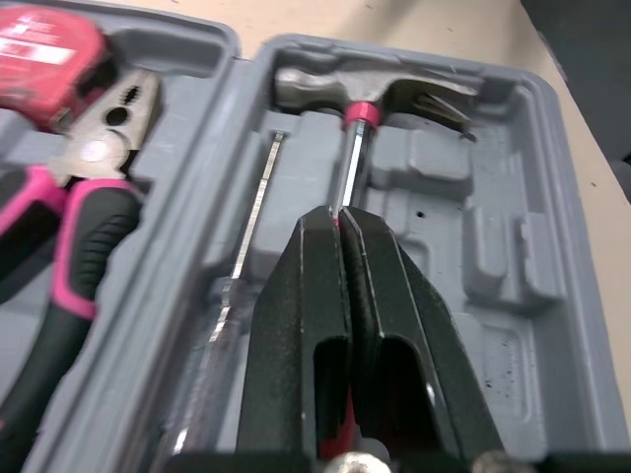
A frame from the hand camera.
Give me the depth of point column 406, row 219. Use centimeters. Estimated at 13.0 centimeters.
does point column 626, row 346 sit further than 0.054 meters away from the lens Yes.
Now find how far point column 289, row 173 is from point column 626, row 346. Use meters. It comes to 0.115 meters.
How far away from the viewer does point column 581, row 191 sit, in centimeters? Roughly 14.8 centimeters.
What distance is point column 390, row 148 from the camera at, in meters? 0.132 meters, roughly.
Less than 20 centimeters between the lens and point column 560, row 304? Yes.
